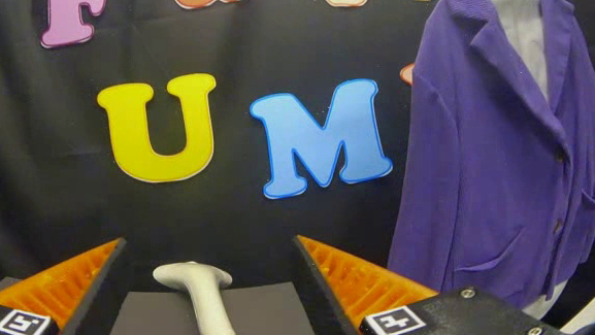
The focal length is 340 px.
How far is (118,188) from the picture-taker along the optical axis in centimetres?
80.5

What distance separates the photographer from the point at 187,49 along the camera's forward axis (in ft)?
2.776

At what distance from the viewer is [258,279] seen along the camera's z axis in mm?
940

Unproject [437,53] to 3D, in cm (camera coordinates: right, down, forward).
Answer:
(17.7, -14.3, 36.3)

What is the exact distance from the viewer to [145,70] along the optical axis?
812 mm

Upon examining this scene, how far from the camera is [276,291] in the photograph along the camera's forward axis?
1.524ft

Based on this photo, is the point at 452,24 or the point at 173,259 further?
the point at 173,259

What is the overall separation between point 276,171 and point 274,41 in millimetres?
419

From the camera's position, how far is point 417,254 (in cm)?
40.9

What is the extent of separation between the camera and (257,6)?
87.3 cm

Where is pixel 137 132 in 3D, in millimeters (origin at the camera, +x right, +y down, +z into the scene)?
(-419, -97, 816)

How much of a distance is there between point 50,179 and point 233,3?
78.7 cm

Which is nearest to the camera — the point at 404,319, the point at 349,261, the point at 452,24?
the point at 404,319

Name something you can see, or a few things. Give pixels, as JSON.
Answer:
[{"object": "purple jacket", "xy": [504, 159]}]

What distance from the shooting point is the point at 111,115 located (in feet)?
2.574

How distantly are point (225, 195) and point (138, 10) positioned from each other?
0.655 m

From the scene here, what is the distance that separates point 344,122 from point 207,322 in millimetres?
725

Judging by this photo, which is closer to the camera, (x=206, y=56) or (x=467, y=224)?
(x=467, y=224)
